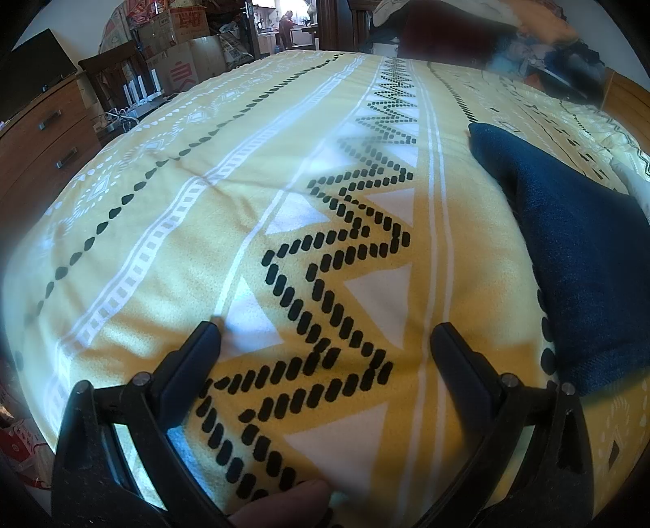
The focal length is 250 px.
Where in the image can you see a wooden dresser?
[37,138]

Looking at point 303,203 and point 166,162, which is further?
point 166,162

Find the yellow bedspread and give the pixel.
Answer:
(252, 171)

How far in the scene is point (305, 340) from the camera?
0.303ft

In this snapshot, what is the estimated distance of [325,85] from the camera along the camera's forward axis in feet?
1.128

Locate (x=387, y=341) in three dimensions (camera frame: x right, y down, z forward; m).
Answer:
(0.026, 0.033, 0.091)

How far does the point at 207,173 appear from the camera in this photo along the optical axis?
179 millimetres

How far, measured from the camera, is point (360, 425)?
7.1 centimetres

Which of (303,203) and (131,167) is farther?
(131,167)

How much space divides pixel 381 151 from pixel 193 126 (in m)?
0.246

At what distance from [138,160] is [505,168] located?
14.44 inches

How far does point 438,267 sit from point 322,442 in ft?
0.307

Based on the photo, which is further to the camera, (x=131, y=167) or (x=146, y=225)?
(x=131, y=167)

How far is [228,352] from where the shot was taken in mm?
91

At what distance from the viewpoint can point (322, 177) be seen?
0.164 metres

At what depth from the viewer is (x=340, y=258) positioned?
11.7 cm

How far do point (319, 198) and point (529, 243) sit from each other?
13.7cm

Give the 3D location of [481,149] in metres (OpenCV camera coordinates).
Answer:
(0.152, -0.103, 0.182)

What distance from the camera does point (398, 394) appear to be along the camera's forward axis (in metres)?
0.078
